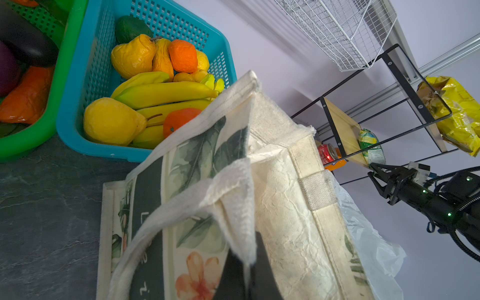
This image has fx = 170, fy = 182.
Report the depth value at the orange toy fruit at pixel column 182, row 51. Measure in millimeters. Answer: 362
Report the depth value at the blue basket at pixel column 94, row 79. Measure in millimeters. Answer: 236
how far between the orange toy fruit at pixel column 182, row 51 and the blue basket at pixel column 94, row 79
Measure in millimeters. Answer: 181
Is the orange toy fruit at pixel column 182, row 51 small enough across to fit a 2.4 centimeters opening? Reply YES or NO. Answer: NO.
